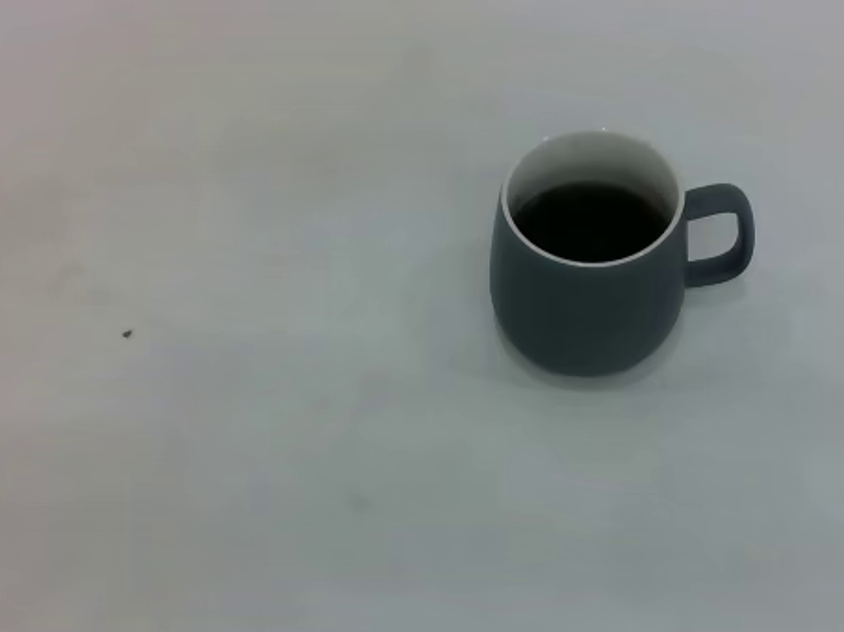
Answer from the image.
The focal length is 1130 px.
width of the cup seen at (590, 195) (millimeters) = 110
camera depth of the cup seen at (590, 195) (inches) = 22
